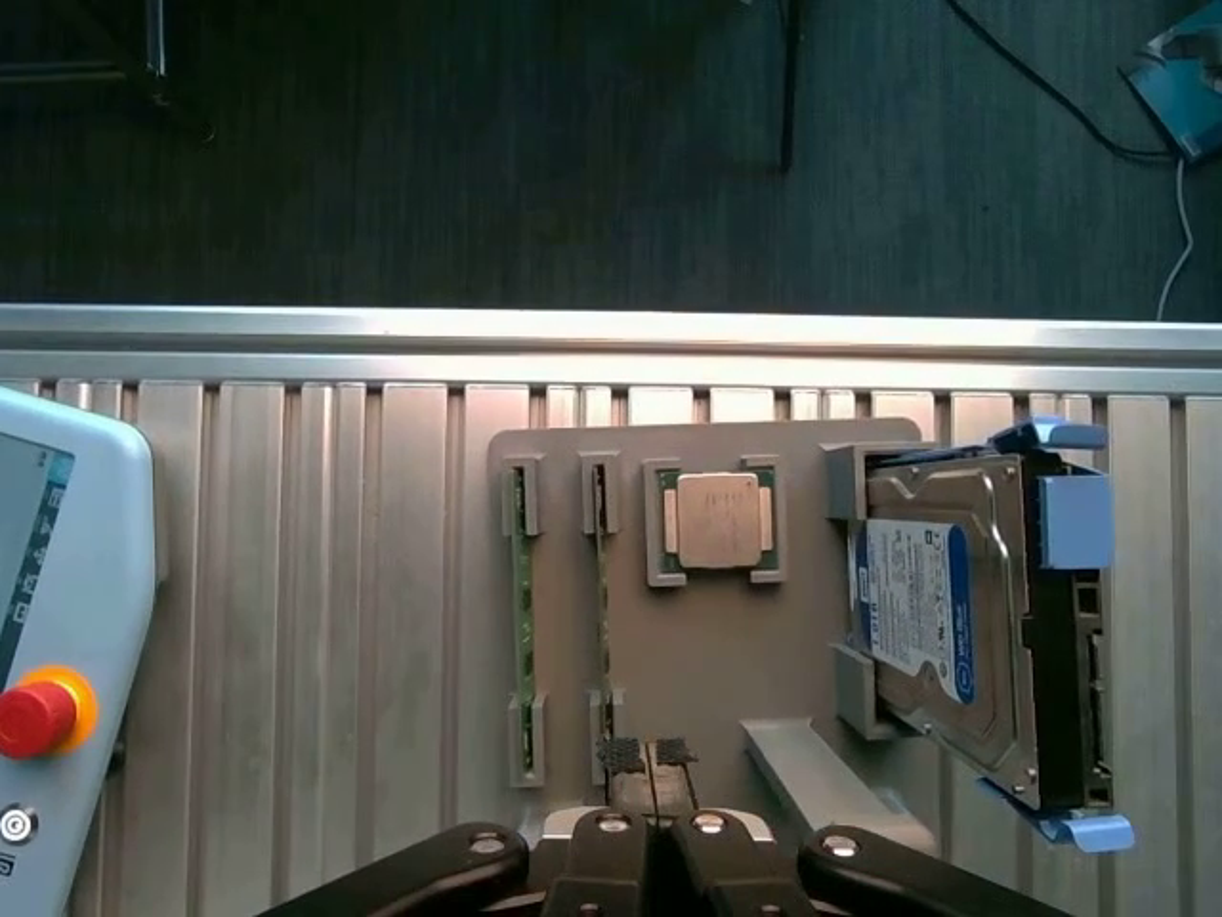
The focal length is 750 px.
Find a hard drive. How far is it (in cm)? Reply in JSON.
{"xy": [982, 635], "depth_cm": 23.3}
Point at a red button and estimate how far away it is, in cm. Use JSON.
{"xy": [35, 711], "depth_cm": 29.8}
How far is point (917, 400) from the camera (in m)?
0.372
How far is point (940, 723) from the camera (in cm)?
26.4
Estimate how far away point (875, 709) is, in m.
0.319
